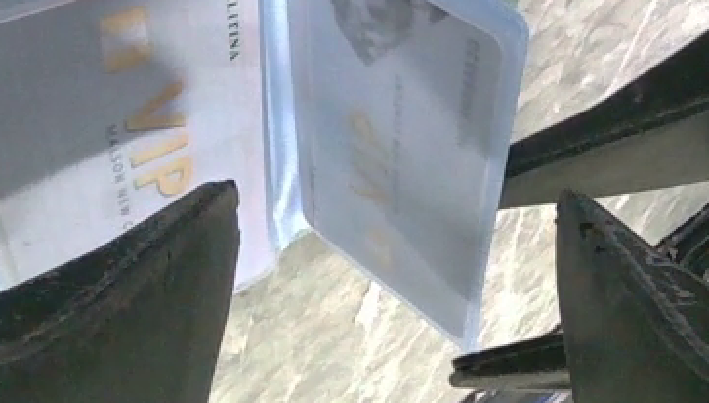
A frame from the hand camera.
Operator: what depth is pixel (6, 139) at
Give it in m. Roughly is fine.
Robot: Approximately 0.15 m.
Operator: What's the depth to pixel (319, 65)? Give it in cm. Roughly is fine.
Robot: Approximately 17 cm.
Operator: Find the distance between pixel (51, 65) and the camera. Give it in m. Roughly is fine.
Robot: Approximately 0.14 m.
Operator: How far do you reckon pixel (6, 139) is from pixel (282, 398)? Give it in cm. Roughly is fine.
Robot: Approximately 16 cm.
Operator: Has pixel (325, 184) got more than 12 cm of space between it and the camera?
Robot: Yes.
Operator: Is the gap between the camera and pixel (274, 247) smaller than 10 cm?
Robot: No.
